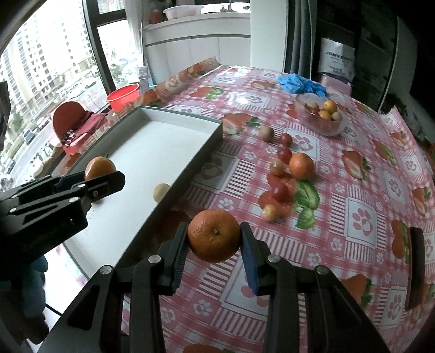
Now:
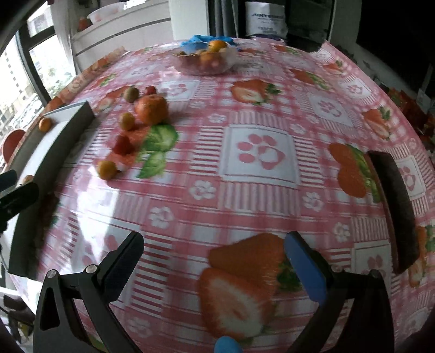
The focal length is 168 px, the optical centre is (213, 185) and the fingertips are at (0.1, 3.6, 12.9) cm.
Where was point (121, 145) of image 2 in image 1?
[282, 194]
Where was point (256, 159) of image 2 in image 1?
[361, 228]
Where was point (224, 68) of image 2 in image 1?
[335, 133]
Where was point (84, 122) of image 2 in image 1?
[214, 142]
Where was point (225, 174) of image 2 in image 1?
[347, 235]
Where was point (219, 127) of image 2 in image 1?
[342, 197]
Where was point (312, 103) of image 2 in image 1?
[386, 182]
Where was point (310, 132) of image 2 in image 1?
[384, 209]
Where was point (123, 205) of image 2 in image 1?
[287, 247]
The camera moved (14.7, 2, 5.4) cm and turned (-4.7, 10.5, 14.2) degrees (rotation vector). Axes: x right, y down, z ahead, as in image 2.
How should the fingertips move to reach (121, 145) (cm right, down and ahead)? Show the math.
Match in image 1: (282, 194)
Lens distortion: too large to triangulate
Depth ≈ 15.5 cm
Right of the camera ≈ -9.8 cm
Down from the camera ≈ -4.2 cm
Offset = (right, down, depth) − fingertips = (-9.8, -4.2, 15.5) − (0.1, 3.6, 12.9) = (-9.9, -7.8, 2.6) cm
Between the fingers? no
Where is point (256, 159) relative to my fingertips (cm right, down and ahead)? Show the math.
Match in image 1: (361, 228)
Lens distortion: too large to triangulate
Depth ≈ 15.2 cm
Right of the camera ≈ 4.1 cm
Down from the camera ≈ -2.5 cm
Offset = (right, down, depth) − fingertips = (4.1, -2.5, 15.2) − (0.1, 3.6, 12.9) = (4.0, -6.1, 2.3) cm
Between the fingers? no
